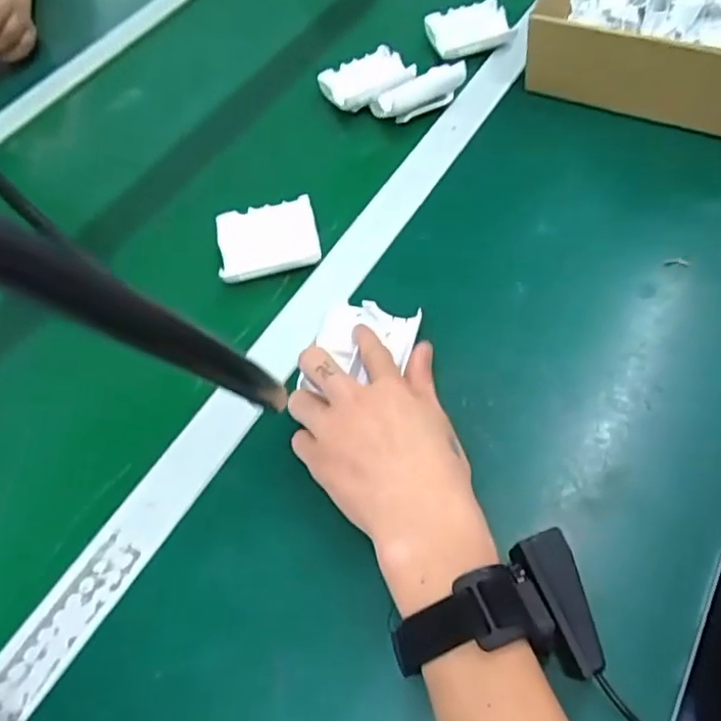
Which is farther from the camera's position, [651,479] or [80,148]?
[80,148]

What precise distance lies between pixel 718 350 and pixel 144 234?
48.4 centimetres

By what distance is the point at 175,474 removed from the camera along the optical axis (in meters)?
0.41

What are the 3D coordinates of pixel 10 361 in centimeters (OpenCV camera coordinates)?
(-27.0, 0.1, 49.4)

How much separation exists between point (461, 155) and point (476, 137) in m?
0.03

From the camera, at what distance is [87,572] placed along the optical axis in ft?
1.26

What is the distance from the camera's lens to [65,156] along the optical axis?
672mm

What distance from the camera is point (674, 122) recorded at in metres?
0.51

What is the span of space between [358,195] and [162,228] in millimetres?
184

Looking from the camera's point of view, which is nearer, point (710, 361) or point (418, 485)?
point (418, 485)

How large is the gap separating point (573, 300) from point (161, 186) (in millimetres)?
395

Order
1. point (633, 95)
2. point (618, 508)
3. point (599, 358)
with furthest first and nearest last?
point (633, 95), point (599, 358), point (618, 508)

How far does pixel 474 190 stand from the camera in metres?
0.52

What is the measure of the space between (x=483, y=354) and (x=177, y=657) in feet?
0.89

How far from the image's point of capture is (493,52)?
0.61 metres

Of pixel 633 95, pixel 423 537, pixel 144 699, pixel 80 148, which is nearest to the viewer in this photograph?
pixel 423 537

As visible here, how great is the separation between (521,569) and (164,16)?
0.72 metres

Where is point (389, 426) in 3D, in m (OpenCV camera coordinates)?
(0.017, 0.037, 0.335)

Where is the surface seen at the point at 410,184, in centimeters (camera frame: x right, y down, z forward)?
(4.6, -15.8, 54.5)

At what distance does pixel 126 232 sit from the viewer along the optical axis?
0.57m

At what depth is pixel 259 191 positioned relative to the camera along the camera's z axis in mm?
580

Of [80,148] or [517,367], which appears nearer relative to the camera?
[517,367]

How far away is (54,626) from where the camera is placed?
369 mm
